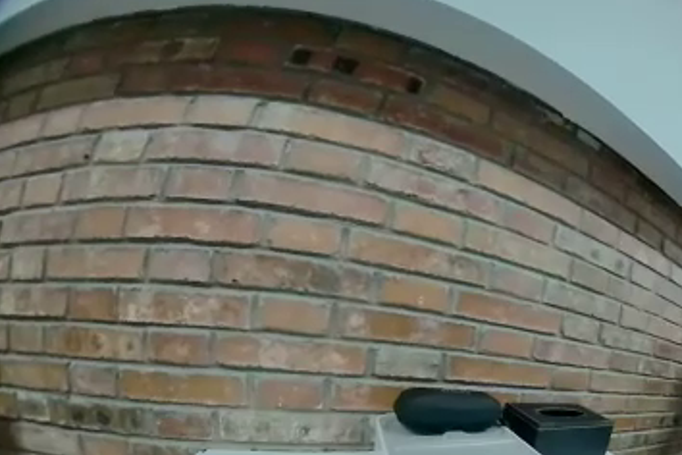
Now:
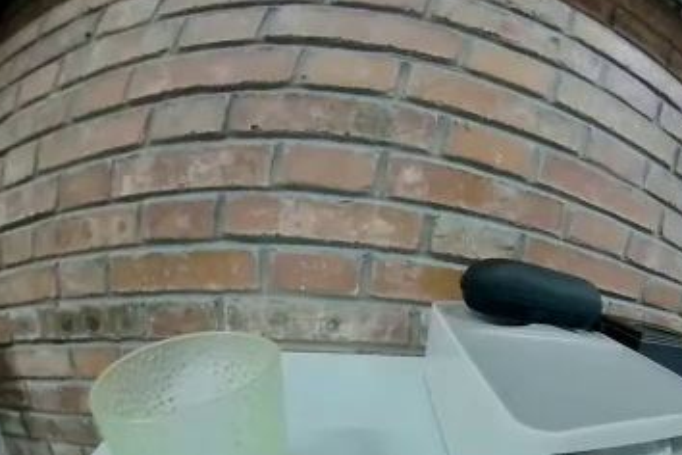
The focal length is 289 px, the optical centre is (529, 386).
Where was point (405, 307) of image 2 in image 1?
[358, 416]
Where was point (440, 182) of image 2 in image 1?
[377, 323]
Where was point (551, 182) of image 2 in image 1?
[464, 312]
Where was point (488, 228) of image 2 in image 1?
[416, 353]
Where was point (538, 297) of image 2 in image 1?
[447, 418]
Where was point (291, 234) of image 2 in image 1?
[269, 365]
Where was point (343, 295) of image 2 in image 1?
[311, 410]
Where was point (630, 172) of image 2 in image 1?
[531, 291]
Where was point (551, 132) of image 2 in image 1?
[462, 273]
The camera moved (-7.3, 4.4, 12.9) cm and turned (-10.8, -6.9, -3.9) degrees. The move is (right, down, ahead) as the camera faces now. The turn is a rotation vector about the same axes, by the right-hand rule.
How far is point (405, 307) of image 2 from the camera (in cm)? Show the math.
In image 1: (358, 416)
Lens distortion: too large to triangulate
Depth ≈ 33.6 cm
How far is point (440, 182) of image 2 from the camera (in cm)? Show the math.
In image 1: (377, 323)
Lens distortion: too large to triangulate
Depth ≈ 28.6 cm
